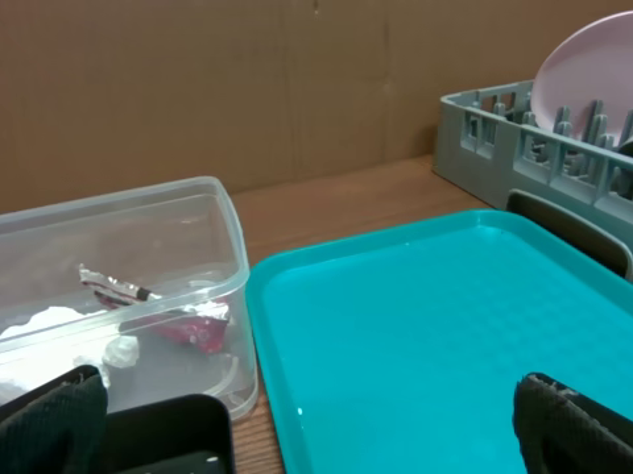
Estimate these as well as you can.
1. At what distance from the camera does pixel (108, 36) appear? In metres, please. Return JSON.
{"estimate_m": 0.486}
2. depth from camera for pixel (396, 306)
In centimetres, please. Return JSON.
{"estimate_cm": 36.8}
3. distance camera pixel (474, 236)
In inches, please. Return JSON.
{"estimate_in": 17.8}
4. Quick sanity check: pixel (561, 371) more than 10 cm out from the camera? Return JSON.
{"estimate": true}
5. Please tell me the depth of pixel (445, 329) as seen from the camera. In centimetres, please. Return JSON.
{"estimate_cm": 33.9}
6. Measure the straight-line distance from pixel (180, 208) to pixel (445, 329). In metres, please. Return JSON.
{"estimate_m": 0.251}
